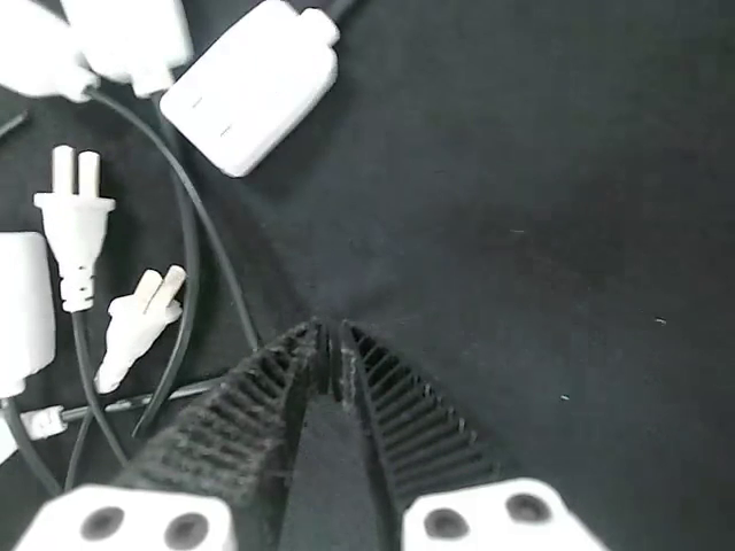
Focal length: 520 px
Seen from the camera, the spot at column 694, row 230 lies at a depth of 172 mm.
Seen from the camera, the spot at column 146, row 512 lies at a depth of 74 mm.
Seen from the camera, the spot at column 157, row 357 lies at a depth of 189 mm.
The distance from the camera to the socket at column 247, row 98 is 156 mm.
